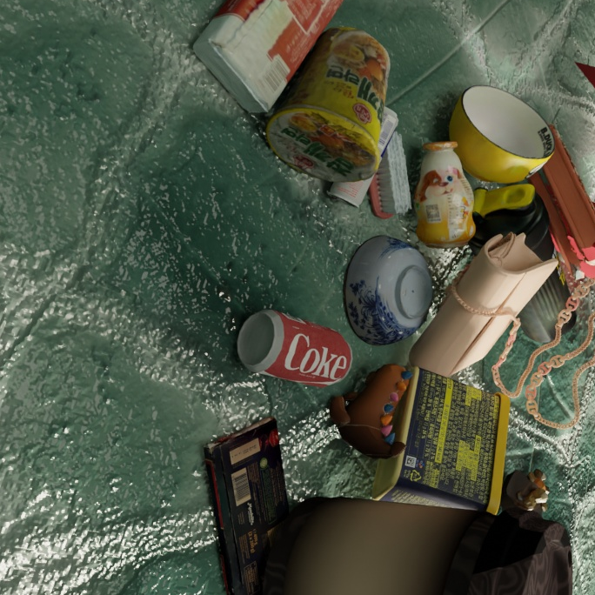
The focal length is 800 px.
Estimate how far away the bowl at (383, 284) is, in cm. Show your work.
Opposite edges: (386, 235), (386, 345)
True size ~ 11.0 cm
Size in pixels = 345 - 235 = 110 px
Distance from the camera = focal length * true size / size in pixels = 800 * 11.0 / 110 = 80.0 cm
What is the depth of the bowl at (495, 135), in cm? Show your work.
Opposite edges: (448, 136), (553, 136)
True size ~ 11.5 cm
Size in pixels = 553 - 448 = 105 px
Distance from the camera = focal length * true size / size in pixels = 800 * 11.5 / 105 = 87.6 cm
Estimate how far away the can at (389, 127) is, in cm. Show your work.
Opposite edges: (396, 113), (336, 198)
True size ~ 9.6 cm
Size in pixels = sqrt((396 - 336)**2 + (198 - 113)**2) = 104 px
Distance from the camera = focal length * true size / size in pixels = 800 * 9.6 / 104 = 73.8 cm
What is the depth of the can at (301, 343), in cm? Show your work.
Opposite edges: (237, 335), (352, 361)
True size ~ 10.1 cm
Size in pixels = sqrt((352 - 237)**2 + (361 - 335)**2) = 118 px
Distance from the camera = focal length * true size / size in pixels = 800 * 10.1 / 118 = 68.5 cm
